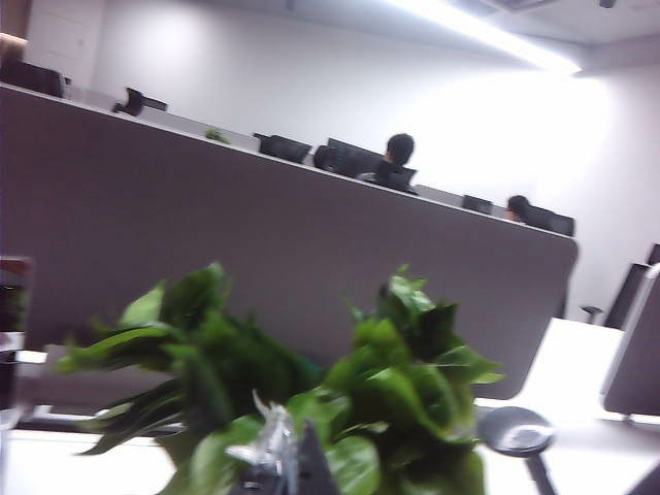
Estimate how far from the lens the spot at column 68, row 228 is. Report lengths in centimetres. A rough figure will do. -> 58cm.
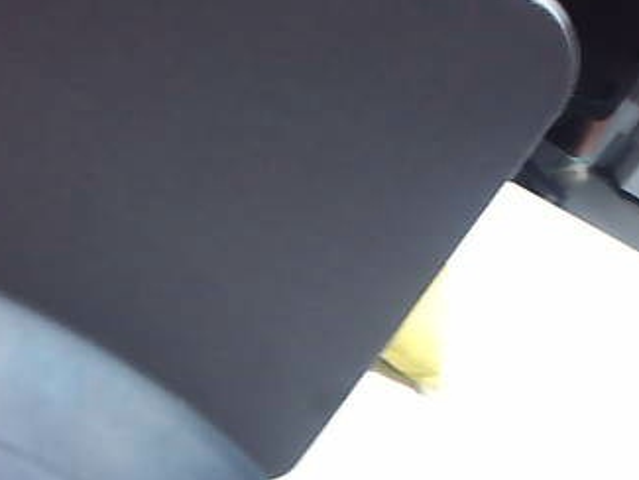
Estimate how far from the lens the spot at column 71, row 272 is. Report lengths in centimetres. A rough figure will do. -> 47cm.
